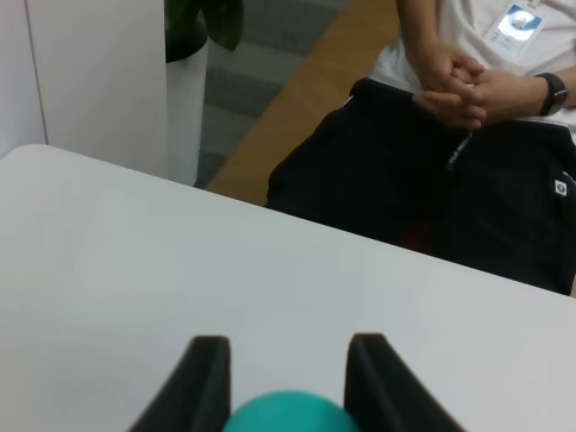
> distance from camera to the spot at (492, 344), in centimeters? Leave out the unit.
55.7
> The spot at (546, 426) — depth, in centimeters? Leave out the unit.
50.3
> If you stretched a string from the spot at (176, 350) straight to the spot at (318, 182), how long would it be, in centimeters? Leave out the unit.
66.2
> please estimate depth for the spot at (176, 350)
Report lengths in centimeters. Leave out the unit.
50.6
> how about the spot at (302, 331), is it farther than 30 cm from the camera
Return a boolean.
True
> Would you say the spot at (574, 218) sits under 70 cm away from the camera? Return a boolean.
False
